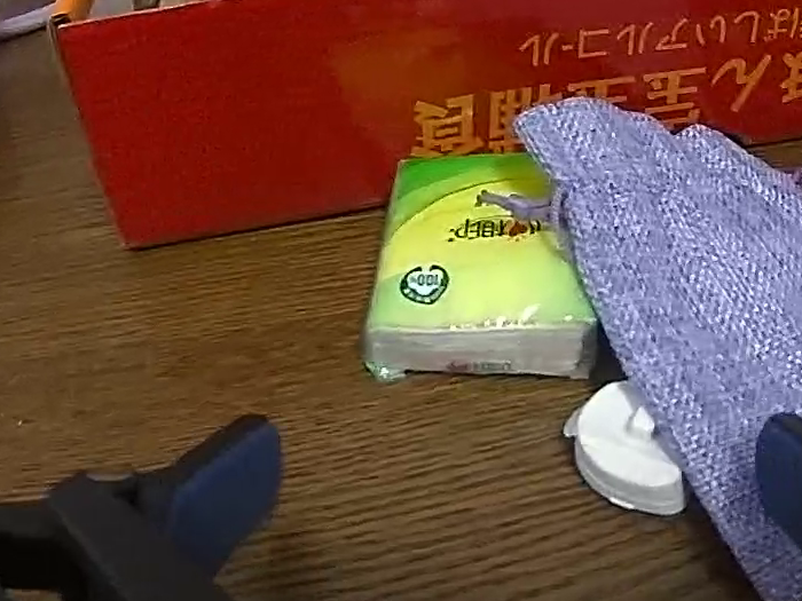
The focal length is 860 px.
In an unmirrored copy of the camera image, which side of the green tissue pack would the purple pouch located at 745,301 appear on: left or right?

right

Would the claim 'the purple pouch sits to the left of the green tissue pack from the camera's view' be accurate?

no

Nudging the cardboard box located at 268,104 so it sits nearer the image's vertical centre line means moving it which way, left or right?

right

